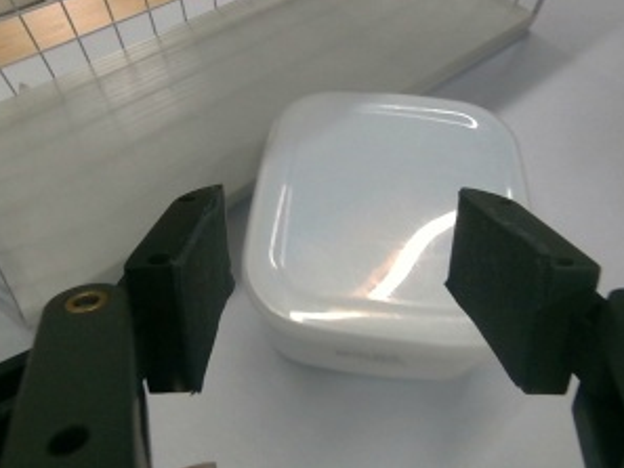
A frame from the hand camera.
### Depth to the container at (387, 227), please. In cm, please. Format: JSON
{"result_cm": 18}

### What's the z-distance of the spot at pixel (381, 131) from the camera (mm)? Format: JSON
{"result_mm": 209}

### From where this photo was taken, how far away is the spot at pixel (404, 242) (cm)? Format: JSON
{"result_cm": 18}

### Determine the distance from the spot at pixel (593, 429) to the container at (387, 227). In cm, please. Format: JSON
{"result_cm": 12}

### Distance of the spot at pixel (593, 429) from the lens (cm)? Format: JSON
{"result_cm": 7}

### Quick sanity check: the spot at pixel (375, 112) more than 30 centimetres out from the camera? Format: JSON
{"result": false}

